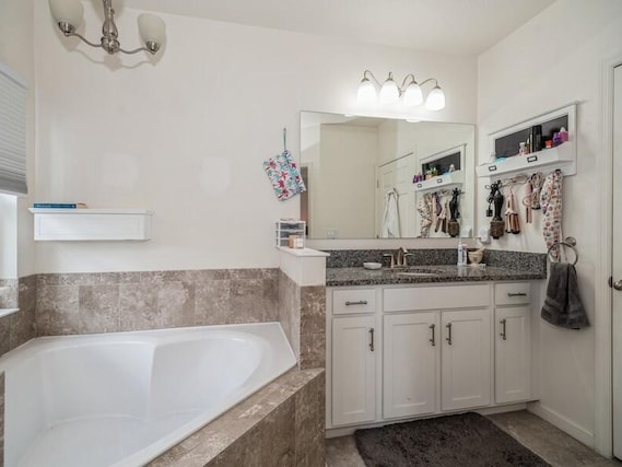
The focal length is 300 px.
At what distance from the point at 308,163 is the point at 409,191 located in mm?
802

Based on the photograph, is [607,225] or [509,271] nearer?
[607,225]

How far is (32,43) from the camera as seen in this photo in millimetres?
1634

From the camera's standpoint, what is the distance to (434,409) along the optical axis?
1.80 m

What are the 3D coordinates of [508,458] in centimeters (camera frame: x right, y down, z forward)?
(98, 112, 155)

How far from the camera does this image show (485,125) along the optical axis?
237 cm

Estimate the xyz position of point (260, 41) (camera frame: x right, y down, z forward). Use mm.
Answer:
(-343, -1290, 2005)

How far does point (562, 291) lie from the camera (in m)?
1.75

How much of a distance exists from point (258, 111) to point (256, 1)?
1.98 ft

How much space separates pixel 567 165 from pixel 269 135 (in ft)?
5.80

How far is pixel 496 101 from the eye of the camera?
2280 millimetres

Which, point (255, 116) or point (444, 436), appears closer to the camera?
point (444, 436)

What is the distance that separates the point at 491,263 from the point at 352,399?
1434 millimetres

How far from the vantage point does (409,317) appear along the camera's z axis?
1.77 meters

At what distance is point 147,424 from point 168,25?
7.57ft

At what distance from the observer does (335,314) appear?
5.45ft

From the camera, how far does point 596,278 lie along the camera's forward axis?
1673 millimetres

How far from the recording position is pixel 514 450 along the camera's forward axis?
161 centimetres

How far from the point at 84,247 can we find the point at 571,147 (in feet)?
9.35

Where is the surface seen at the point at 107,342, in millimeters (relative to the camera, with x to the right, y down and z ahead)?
(-1130, 606, 1612)
